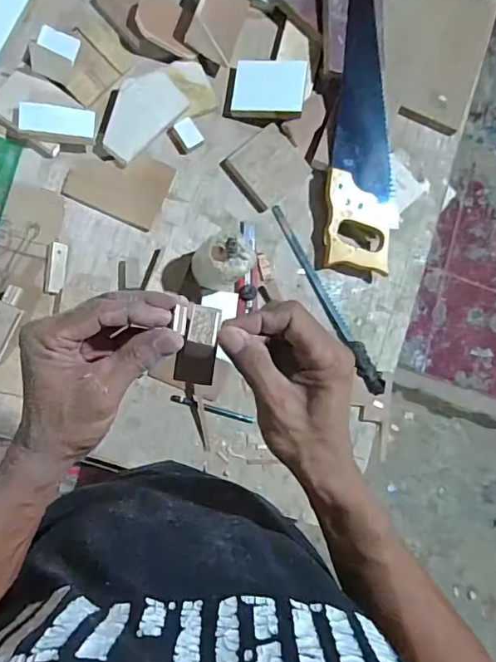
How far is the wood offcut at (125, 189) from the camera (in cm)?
71.1
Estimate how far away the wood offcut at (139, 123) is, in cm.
70.0
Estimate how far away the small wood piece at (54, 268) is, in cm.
68.1
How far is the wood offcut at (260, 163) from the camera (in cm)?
73.8
